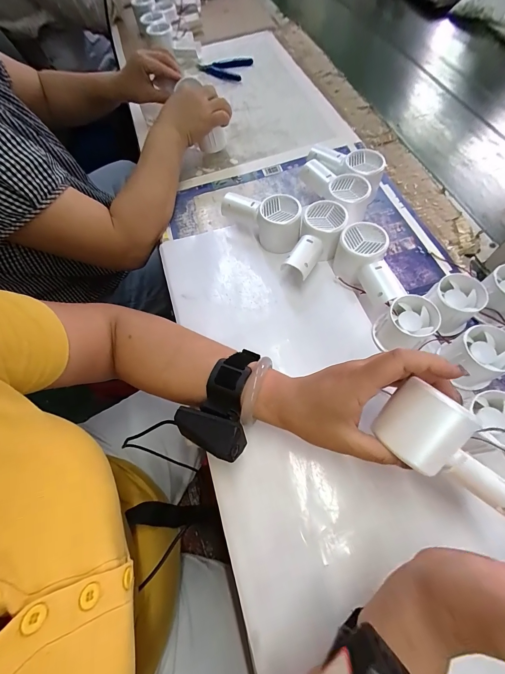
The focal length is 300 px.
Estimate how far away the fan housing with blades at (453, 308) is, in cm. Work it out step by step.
Edge pixels: (483, 286), (438, 333)
True size ≈ 7.4 cm
Size in the image = √((483 - 438)² + (333 - 286)²) = 65 px
Distance = focal length × true size / size in the image = 300 × 7.4 / 65 = 34.2 cm
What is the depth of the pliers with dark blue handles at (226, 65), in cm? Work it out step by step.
Edge pixels: (197, 68), (253, 62)
True size ≈ 12.2 cm
Size in the image = √((253 - 197)² + (68 - 62)²) = 56 px
Distance = focal length × true size / size in the image = 300 × 12.2 / 56 = 65.4 cm
